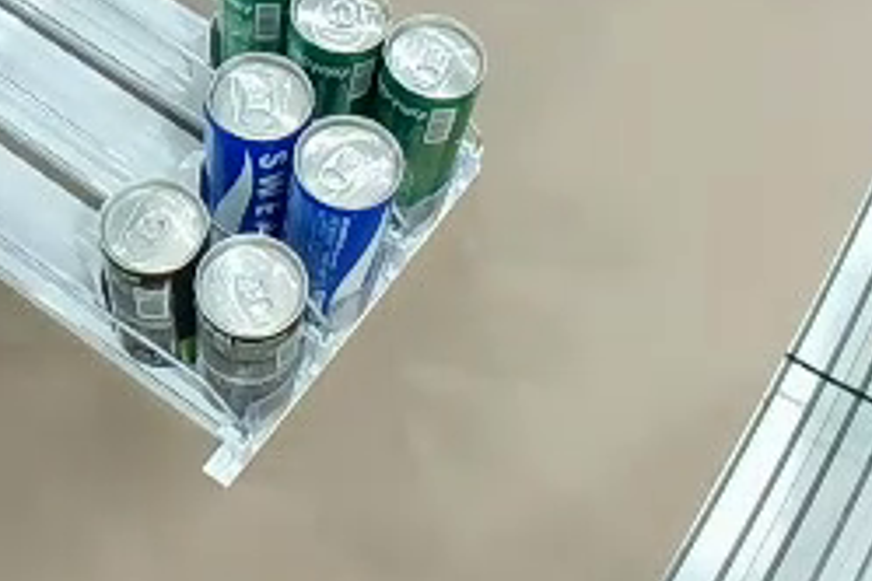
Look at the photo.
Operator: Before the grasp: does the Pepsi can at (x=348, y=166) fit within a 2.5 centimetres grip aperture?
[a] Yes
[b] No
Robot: b
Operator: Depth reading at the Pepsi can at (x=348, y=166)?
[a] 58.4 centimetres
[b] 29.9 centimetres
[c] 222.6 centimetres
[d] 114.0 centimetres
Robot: a
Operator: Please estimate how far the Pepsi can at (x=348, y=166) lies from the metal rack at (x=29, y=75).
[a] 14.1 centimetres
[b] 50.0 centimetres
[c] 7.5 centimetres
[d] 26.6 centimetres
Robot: d
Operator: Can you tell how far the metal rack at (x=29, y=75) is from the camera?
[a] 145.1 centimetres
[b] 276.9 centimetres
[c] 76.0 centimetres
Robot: c
